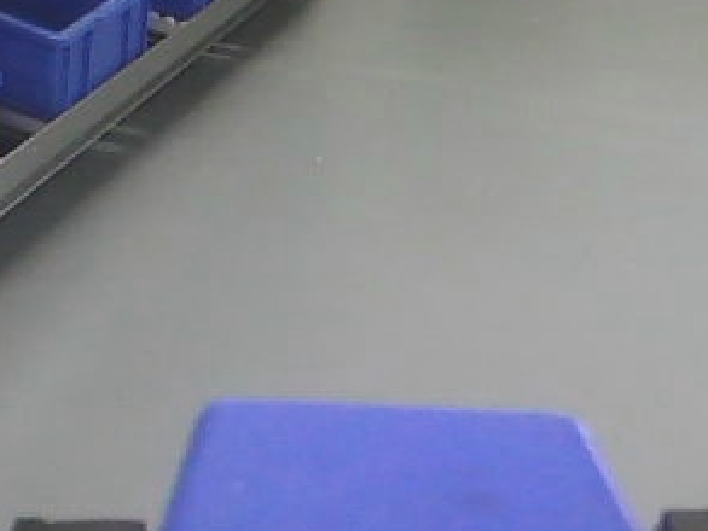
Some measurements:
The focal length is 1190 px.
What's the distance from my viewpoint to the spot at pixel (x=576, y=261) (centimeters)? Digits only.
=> 203.2
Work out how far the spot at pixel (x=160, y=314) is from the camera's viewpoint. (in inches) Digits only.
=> 74.0
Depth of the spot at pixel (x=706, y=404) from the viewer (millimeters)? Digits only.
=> 1688
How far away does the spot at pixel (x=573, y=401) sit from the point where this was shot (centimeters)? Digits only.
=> 170.3
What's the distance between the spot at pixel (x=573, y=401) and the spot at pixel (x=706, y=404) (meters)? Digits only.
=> 0.187
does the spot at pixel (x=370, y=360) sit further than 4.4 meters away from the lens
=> no
